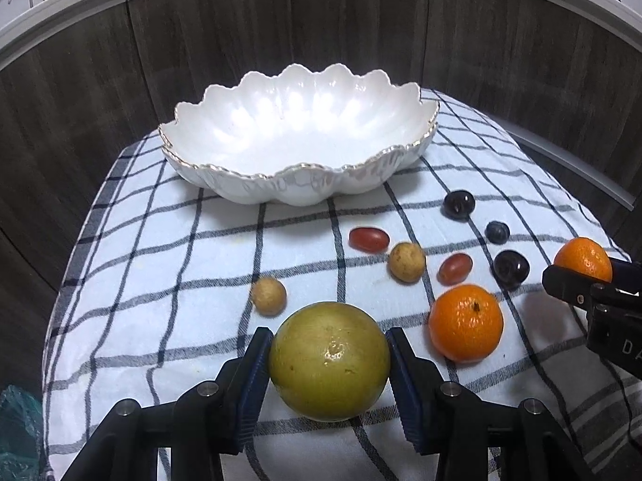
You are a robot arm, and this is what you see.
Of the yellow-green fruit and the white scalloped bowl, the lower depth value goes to the yellow-green fruit.
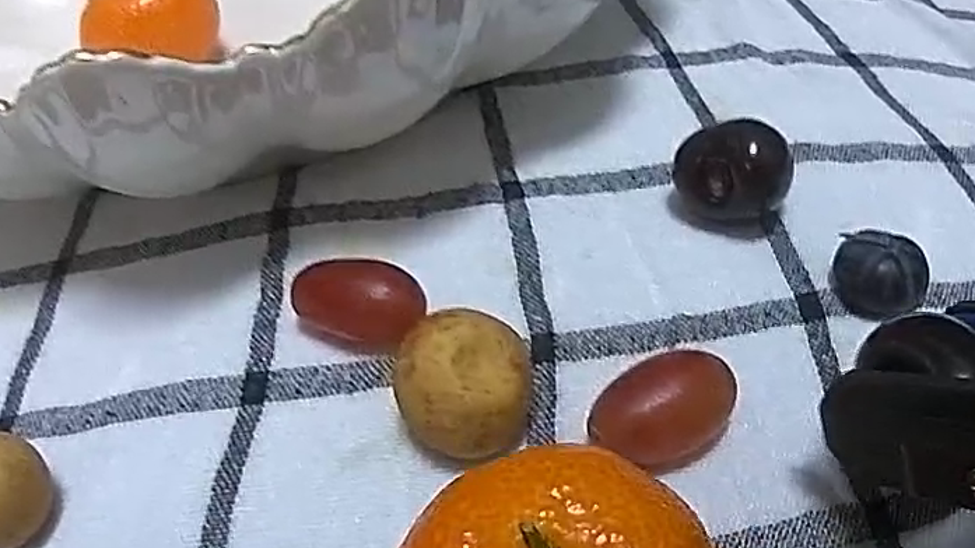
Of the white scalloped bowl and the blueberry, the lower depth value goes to the white scalloped bowl.
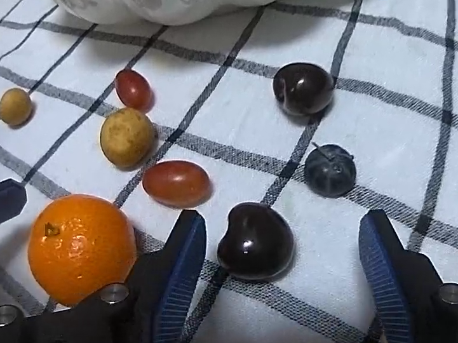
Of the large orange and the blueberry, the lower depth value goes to the large orange.
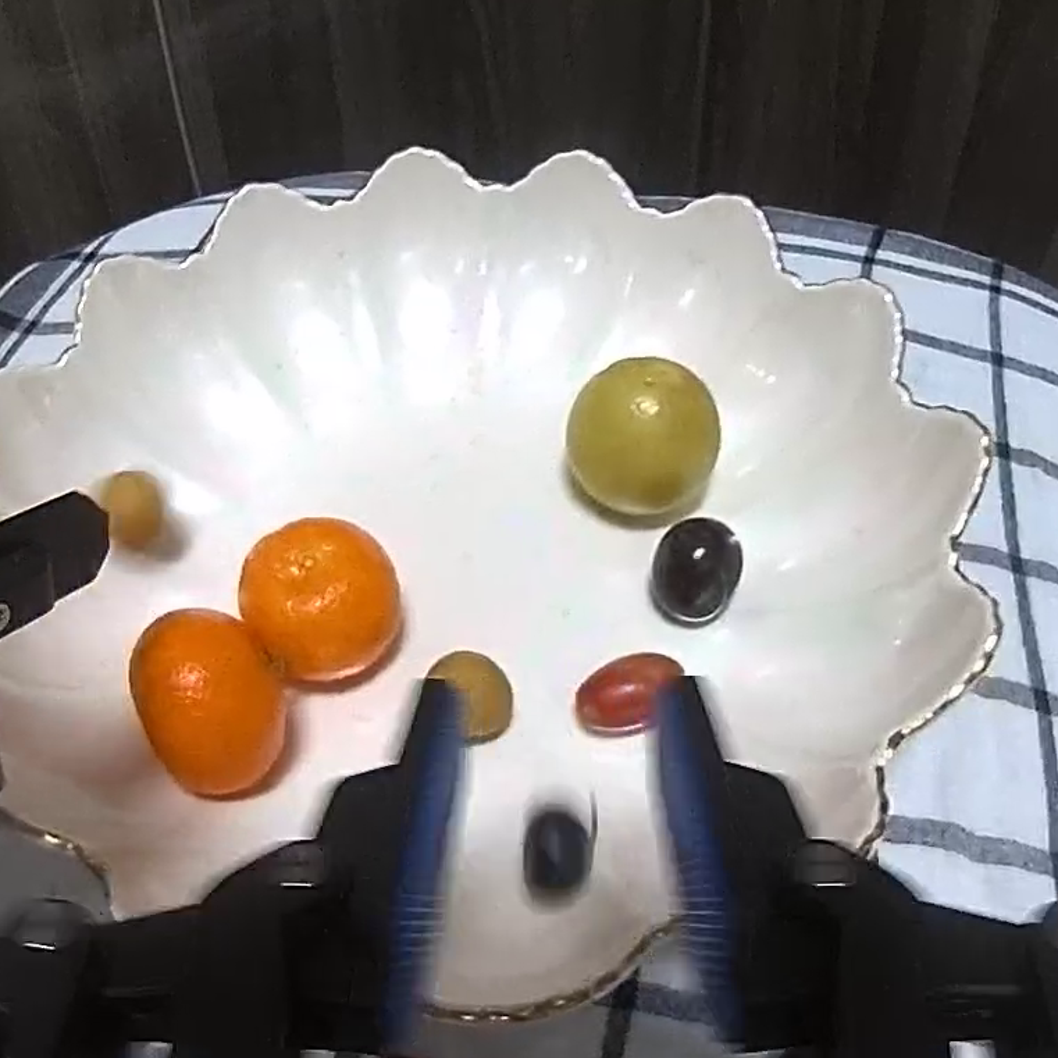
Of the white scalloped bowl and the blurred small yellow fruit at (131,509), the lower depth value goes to the blurred small yellow fruit.
